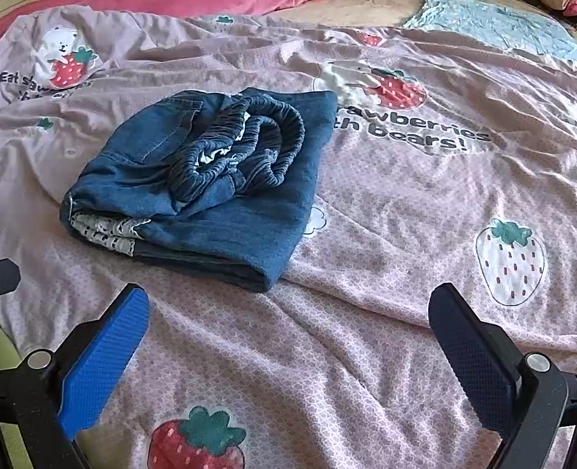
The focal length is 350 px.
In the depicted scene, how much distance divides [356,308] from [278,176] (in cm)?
10.9

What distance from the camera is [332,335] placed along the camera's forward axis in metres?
0.185

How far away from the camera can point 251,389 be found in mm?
174

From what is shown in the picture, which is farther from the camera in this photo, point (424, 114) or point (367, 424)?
point (424, 114)

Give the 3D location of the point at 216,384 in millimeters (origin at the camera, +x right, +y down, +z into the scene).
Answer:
(-39, 84, 177)

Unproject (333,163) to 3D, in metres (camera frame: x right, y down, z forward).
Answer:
(0.038, -0.059, 0.288)

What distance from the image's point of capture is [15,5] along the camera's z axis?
1.265 m

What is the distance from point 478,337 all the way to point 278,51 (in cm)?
48.8

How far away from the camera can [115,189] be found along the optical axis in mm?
211

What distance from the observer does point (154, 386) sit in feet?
0.585

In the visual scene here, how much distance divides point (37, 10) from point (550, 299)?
944 mm

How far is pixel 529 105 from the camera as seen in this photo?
32.4 centimetres

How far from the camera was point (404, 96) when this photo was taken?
374 mm

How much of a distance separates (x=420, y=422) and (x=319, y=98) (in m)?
0.285

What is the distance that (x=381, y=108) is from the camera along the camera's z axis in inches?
13.69

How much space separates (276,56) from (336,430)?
470 millimetres

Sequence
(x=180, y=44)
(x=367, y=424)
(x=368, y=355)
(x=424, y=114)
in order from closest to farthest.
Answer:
1. (x=367, y=424)
2. (x=368, y=355)
3. (x=424, y=114)
4. (x=180, y=44)

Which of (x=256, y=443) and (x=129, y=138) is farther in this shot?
(x=129, y=138)

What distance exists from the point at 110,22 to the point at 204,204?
550 millimetres

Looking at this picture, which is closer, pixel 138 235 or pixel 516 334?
pixel 516 334

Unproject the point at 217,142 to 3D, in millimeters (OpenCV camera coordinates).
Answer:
(-50, -64, 234)

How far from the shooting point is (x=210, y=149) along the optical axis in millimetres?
227

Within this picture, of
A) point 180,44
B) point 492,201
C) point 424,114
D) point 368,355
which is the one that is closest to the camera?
point 368,355
